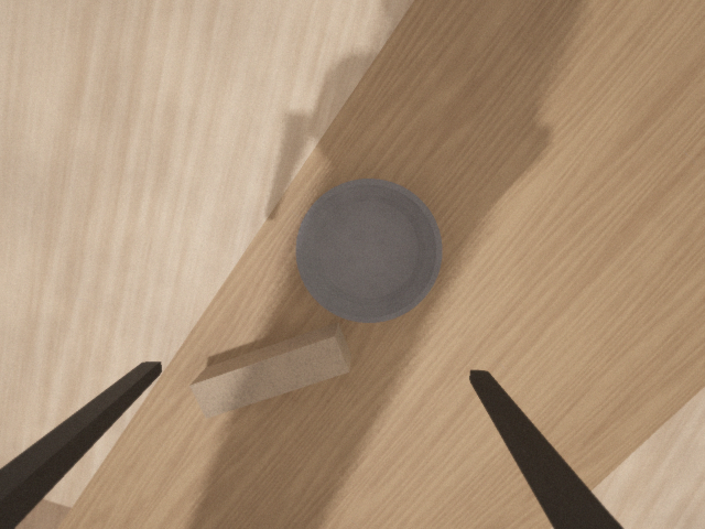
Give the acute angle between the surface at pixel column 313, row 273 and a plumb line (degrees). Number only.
43
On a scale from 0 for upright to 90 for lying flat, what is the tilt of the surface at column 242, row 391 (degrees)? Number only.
90
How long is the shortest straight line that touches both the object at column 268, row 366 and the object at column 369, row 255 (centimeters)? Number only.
1
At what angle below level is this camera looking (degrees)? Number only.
78
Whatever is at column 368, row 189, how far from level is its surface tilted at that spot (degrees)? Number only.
45
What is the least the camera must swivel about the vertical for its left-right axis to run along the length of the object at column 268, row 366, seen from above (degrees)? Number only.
21
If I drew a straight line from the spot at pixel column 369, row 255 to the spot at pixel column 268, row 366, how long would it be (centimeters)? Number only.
9
